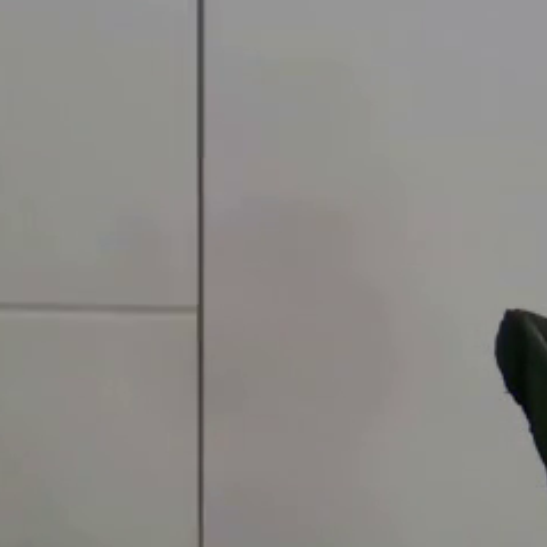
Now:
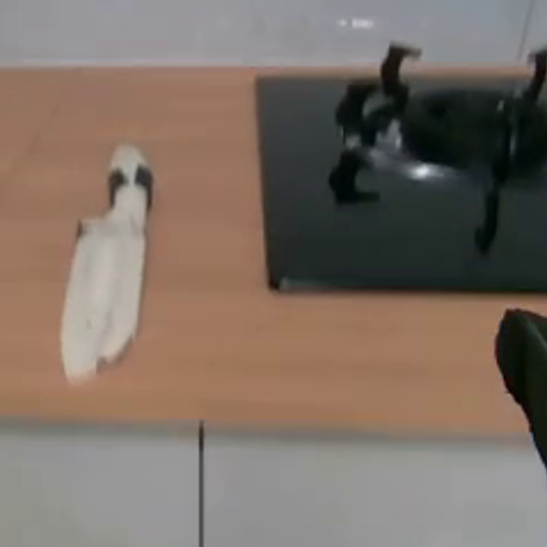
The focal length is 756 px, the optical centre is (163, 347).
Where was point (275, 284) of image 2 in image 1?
out of view
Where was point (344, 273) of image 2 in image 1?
out of view
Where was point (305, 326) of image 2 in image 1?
out of view
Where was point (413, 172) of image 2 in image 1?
out of view
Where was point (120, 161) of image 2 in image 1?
out of view
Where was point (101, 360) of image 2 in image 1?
out of view
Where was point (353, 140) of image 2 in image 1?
out of view
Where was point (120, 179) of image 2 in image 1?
out of view
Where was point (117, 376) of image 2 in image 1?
out of view
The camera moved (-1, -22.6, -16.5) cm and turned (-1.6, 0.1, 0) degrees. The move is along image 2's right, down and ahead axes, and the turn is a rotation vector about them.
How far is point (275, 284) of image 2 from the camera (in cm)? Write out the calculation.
Match in image 1: out of view, so can't triangulate
Estimated depth ≈ 41.6 cm
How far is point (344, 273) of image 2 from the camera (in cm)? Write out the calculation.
Match in image 1: out of view, so can't triangulate
Estimated depth ≈ 42.5 cm
